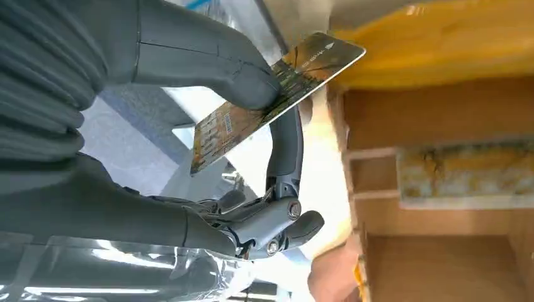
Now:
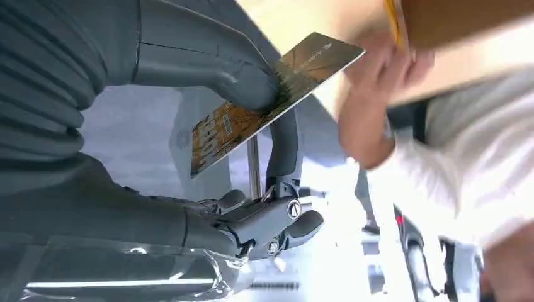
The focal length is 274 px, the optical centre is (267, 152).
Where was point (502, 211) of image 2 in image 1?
out of view
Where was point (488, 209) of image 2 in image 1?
out of view
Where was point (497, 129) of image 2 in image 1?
out of view
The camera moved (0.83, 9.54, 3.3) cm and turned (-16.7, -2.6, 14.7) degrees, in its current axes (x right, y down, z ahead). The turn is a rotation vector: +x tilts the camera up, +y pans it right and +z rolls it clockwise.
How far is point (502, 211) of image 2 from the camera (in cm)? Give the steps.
Same point in image 1: out of view, so can't triangulate
Depth ≈ 59.0 cm
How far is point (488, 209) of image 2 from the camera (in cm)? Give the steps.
Same point in image 1: out of view, so can't triangulate
Depth ≈ 59.2 cm
